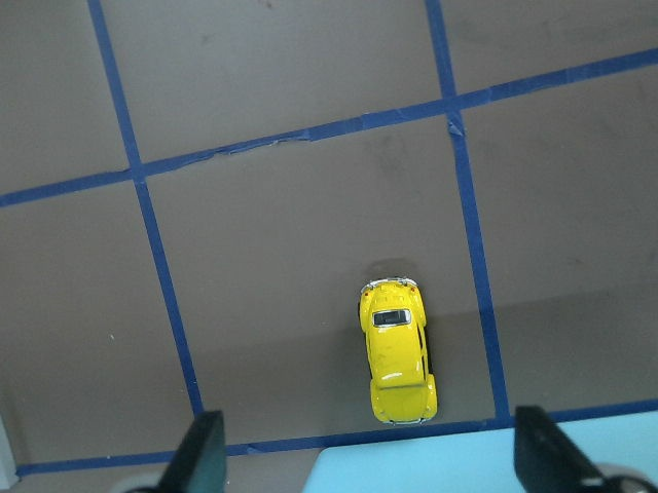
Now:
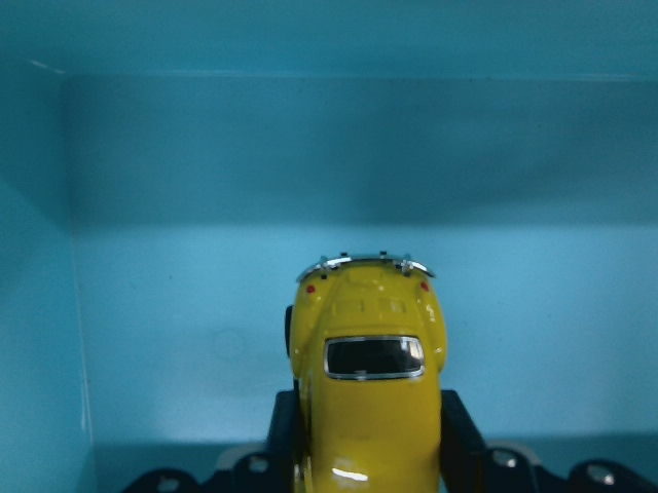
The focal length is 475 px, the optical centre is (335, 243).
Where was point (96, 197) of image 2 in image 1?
out of view
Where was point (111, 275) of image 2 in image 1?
out of view
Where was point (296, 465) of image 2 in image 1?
on the gripper
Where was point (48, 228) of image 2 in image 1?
out of view
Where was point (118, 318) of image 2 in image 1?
out of view
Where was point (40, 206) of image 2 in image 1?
out of view
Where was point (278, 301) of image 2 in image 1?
out of view
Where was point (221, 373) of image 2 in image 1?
out of view
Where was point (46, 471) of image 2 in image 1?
out of view
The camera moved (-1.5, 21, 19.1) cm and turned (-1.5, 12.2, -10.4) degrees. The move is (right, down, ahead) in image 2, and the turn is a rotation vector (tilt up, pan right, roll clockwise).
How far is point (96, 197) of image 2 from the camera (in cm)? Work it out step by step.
Same point in image 1: out of view, so can't triangulate
Depth by eye ≈ 18.9 cm
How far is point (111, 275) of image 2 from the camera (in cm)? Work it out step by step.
Same point in image 1: out of view, so can't triangulate
Depth by eye ≈ 19.5 cm
